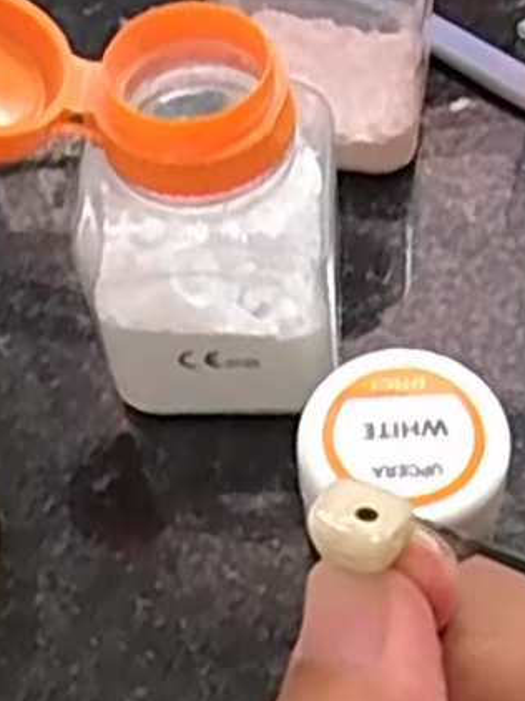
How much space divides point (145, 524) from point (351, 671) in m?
0.092

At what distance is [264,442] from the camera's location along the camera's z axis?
213 millimetres

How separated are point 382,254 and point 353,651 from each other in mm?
126

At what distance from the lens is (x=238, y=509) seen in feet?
0.680

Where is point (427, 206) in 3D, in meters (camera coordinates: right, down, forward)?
(0.034, -0.030, 0.242)

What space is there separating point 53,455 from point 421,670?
11.1 centimetres

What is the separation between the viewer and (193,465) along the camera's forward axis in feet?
0.700

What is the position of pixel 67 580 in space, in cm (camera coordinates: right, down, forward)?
(-3.3, 3.9, 20.3)

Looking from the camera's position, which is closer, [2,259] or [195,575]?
[195,575]

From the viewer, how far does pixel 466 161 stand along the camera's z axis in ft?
0.815

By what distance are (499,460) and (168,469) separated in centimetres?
6.4

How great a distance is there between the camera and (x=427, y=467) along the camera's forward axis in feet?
0.582

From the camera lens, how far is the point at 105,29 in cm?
27.6

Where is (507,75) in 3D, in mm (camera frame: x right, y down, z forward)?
(54, -61, 257)

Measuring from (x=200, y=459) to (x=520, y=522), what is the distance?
2.29 inches

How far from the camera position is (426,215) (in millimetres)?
241

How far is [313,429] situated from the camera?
0.184 m

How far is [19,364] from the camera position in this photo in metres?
0.229

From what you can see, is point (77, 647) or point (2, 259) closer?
point (77, 647)
